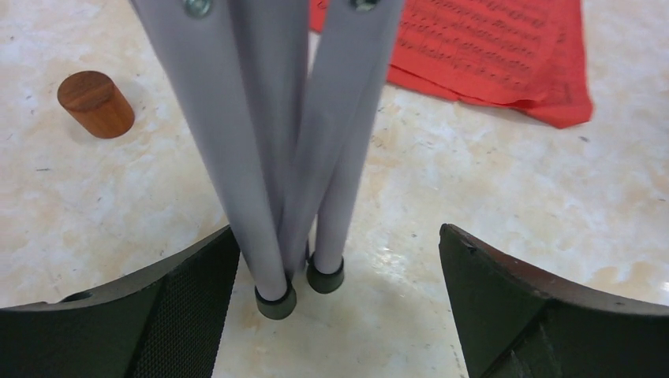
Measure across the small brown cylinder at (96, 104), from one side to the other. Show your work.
Physical span ≈ 3.0 cm
Edge pixels: (78, 122), (115, 86)
Apparent span = √((115 − 78)² + (122 − 86)²) = 52 px
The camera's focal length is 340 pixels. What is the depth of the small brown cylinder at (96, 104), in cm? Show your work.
Depth = focal length × physical span ÷ apparent span = 340 × 3.0 ÷ 52 = 19.6 cm
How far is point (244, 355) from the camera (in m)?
0.174
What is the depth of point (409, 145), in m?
0.234
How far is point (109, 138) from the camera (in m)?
0.212
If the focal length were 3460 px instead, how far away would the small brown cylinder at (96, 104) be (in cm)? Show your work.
Depth = focal length × physical span ÷ apparent span = 3460 × 3.0 ÷ 52 = 199.6 cm
